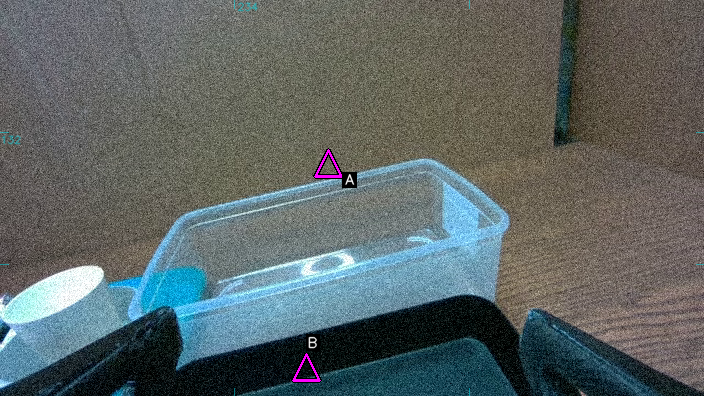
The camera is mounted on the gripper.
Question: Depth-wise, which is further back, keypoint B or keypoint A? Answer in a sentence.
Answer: Between keypoint A and keypoint B, the one that lies farther from the camera is keypoint A.

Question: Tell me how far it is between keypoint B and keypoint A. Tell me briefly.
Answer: Straight-line distance, keypoint B to keypoint A: 14.8 inches.

